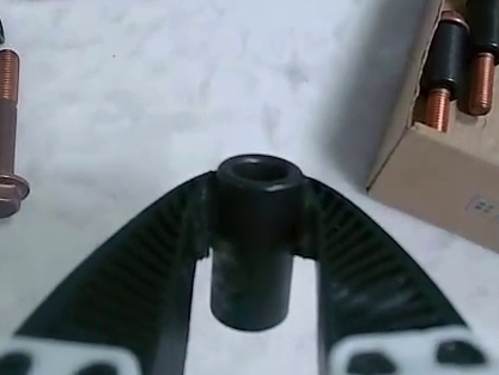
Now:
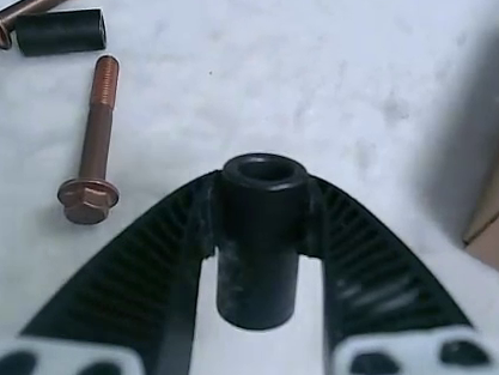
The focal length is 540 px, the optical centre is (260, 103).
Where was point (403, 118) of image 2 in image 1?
[305, 79]
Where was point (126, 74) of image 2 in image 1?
[27, 67]
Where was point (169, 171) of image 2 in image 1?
[79, 157]
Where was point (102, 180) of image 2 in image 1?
[10, 173]
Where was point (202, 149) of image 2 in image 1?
[111, 131]
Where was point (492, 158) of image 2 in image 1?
[389, 108]
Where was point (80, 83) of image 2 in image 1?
out of view
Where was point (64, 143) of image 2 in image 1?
out of view
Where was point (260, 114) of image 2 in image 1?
[167, 91]
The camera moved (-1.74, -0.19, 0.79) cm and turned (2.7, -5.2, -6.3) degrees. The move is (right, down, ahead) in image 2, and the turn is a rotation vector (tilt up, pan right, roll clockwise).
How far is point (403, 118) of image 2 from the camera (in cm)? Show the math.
Match in image 1: (305, 79)
Lens distortion: small
With the camera's turn undone = (305, 79) rotated by (-2.7, 5.2, 6.3) degrees = (356, 112)
Shift in x = 356 − 403 = -47 px
Pixels from centre = 356 − 260 = 96 px
Depth = (focal length × move right − pixels from centre × move ahead) ÷ shift = (540 × (-1.74) − 96 × 0.79) ÷ (-47) = (-939.6 − 75.84) ÷ (-47) = -1015.44 ÷ (-47) = 21.6 cm
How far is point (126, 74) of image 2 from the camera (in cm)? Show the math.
Match in image 1: (27, 67)
Lens distortion: small
With the camera's turn undone = (27, 67) rotated by (-2.7, 5.2, 6.3) degrees = (87, 71)
Shift in x = 87 − 126 = -39 px
Pixels from centre = 87 − 260 = -173 px
Depth = (focal length × move right − pixels from centre × move ahead) ÷ shift = (540 × (-1.74) − (-173) × 0.79) ÷ (-39) = (-939.6 − (-136.67)) ÷ (-39) = -802.93 ÷ (-39) = 20.6 cm
